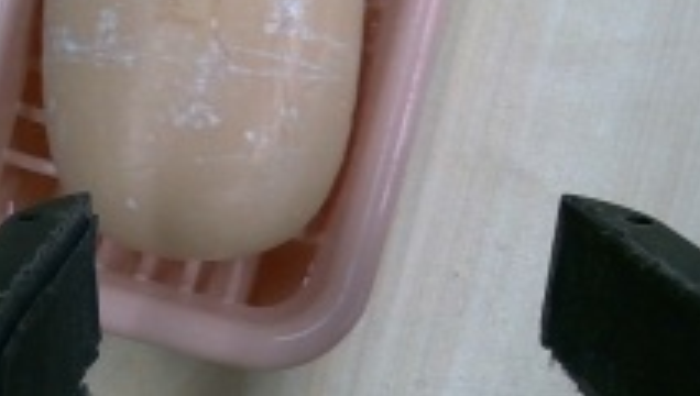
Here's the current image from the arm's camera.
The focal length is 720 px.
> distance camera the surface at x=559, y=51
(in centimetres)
Somewhere near 17.5 cm.
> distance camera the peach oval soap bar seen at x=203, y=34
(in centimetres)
Somewhere near 11.7 cm.
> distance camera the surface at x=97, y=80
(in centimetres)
Somewhere near 11.5 cm.
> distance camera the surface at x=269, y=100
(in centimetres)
Somewhere near 11.9 cm.
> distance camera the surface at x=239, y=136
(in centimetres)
Somewhere near 11.8 cm.
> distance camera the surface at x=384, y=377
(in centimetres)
Somewhere near 16.4 cm.
